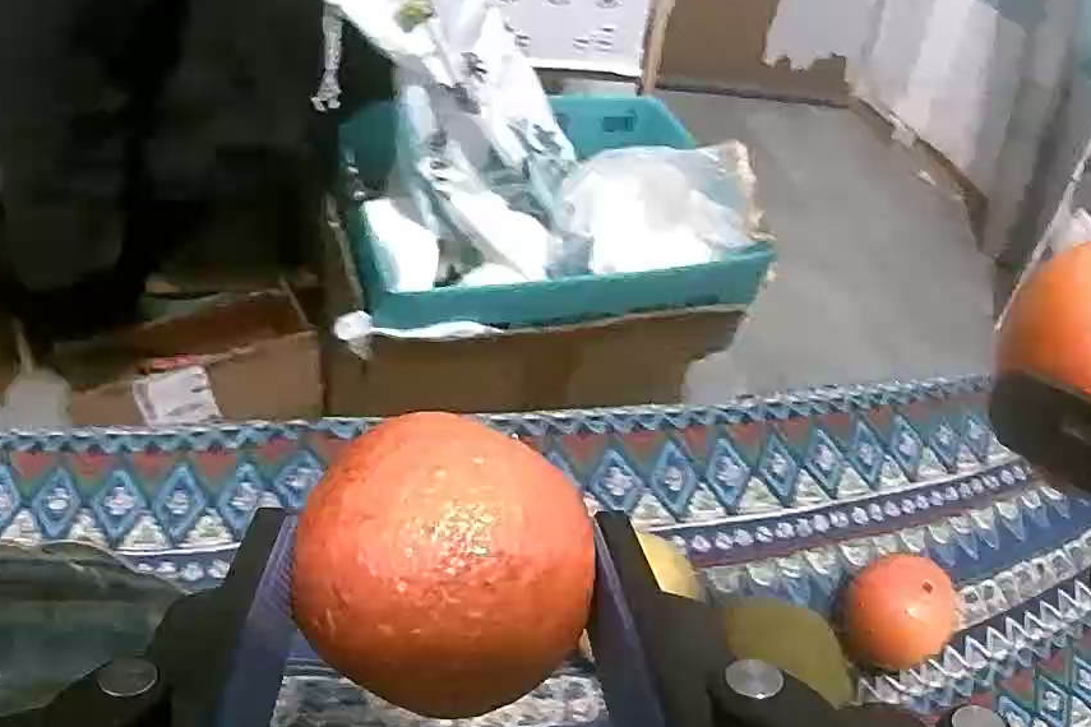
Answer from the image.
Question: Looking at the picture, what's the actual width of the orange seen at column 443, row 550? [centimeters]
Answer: I'd put it at 4.1 centimeters.

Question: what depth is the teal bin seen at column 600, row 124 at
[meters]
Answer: Somewhere near 0.813 meters.

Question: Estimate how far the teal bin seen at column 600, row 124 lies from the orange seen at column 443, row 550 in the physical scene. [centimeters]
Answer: Straight line: 77.9 centimeters.

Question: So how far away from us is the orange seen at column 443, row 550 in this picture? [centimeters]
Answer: I'd say 9.6 centimeters.

